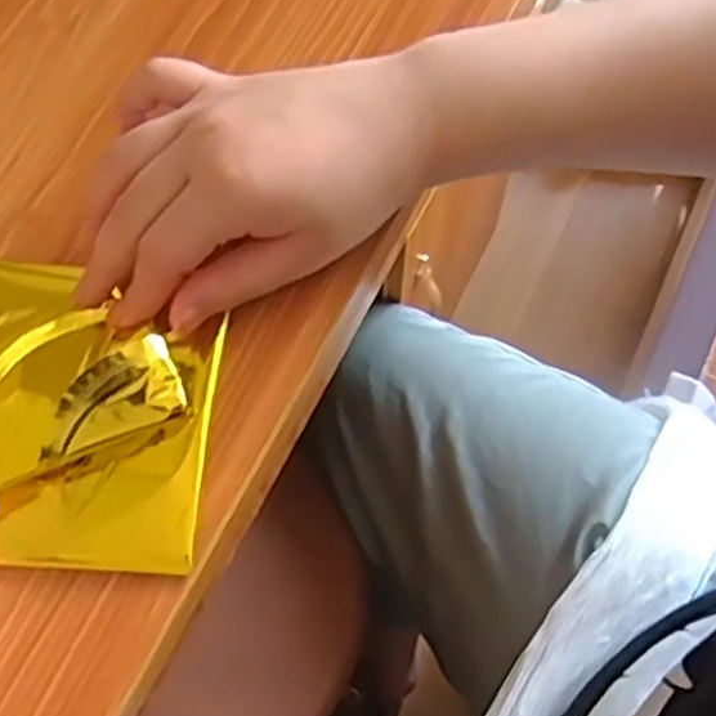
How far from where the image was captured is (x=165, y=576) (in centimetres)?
32.4

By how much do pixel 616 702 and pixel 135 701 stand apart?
0.832 feet

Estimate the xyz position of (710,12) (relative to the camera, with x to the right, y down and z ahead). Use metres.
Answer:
(0.140, -0.137, 0.352)

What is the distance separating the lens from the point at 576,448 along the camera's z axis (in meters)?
0.555

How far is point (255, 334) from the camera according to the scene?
35.3 cm

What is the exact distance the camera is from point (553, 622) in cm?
50.0

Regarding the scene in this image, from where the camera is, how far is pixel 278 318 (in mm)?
355

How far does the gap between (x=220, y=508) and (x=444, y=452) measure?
10.22 inches

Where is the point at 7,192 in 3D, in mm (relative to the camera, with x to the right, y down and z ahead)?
(-157, -74, 392)

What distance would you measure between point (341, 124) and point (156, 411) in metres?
0.129

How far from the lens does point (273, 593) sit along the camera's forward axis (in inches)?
24.13

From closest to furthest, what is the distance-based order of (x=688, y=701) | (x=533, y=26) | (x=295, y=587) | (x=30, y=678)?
(x=30, y=678) < (x=533, y=26) < (x=688, y=701) < (x=295, y=587)

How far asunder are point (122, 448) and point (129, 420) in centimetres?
1.1

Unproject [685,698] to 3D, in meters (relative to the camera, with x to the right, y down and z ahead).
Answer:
(0.140, 0.146, 0.385)

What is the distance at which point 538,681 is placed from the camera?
48.8 cm

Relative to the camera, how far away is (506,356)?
0.615 meters

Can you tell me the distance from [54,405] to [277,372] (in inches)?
3.41

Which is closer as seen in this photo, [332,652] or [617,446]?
[617,446]

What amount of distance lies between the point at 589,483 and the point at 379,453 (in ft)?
0.445

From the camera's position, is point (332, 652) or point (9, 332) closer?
point (9, 332)

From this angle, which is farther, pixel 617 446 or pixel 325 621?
pixel 325 621

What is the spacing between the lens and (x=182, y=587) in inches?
12.80

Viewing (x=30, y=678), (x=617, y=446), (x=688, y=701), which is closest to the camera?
(x=30, y=678)
